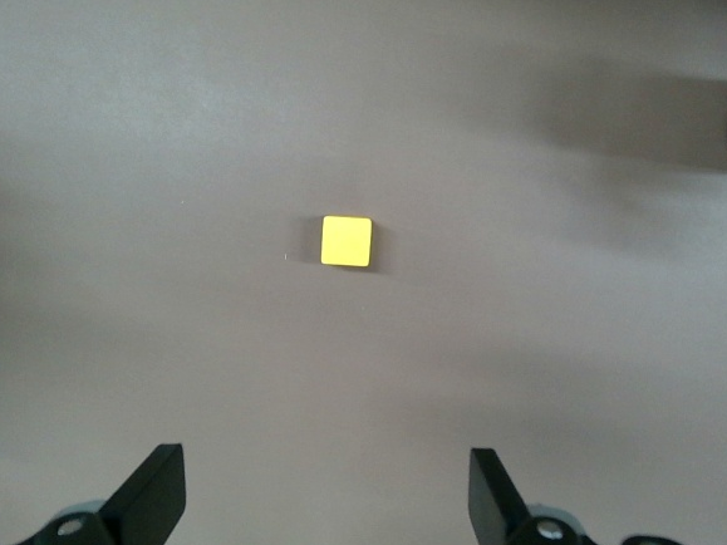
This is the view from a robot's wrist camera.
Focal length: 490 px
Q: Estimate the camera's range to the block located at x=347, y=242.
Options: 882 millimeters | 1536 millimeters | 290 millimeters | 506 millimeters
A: 506 millimeters
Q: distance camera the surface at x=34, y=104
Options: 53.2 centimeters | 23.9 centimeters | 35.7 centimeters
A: 53.2 centimeters
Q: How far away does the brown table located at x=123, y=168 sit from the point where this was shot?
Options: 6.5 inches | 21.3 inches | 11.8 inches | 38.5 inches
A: 21.3 inches
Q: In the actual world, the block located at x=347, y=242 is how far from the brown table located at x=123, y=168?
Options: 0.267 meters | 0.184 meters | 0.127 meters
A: 0.267 meters
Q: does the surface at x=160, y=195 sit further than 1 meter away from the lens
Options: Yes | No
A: No
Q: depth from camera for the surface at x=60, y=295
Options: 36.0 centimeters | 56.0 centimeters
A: 56.0 centimeters
